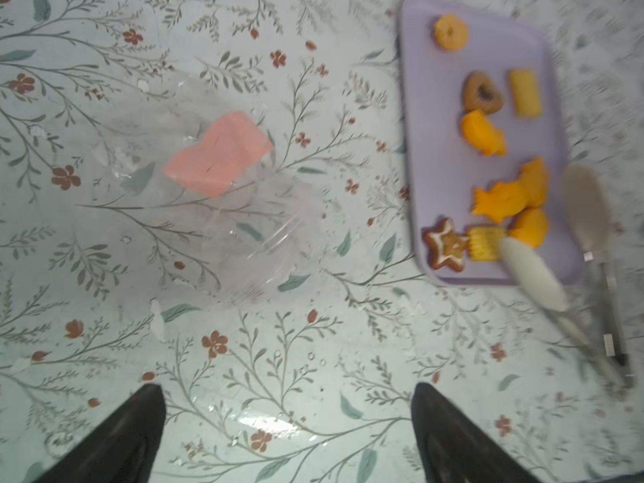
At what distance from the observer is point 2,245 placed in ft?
0.566

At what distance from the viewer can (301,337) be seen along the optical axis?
233 mm

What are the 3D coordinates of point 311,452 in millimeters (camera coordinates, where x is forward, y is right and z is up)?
(223, -9, -155)

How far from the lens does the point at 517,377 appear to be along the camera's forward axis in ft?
1.002

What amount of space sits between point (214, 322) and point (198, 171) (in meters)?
0.115

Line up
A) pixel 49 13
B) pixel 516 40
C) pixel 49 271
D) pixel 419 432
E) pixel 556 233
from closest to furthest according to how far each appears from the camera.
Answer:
pixel 419 432 < pixel 49 271 < pixel 49 13 < pixel 556 233 < pixel 516 40

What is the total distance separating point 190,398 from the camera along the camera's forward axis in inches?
7.82

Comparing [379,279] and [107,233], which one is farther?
[379,279]

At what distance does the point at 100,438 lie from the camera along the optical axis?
6.6 centimetres

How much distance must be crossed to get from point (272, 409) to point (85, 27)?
326 millimetres

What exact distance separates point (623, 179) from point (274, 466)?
20.42 inches

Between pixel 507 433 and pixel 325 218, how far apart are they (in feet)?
0.858

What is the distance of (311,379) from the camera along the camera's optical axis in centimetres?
23.1

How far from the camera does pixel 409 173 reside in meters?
0.289

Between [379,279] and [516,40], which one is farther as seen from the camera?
[516,40]

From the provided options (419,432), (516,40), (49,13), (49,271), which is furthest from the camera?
(516,40)

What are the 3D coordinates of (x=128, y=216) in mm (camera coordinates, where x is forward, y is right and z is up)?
(202, -149, 18)

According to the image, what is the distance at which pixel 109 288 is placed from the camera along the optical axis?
19.1 centimetres

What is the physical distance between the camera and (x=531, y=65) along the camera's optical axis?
1.246ft

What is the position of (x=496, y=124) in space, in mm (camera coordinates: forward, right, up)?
(344, 197, 126)

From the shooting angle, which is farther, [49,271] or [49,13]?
[49,13]

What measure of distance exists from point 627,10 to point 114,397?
0.787 m

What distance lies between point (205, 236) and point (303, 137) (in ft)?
0.404
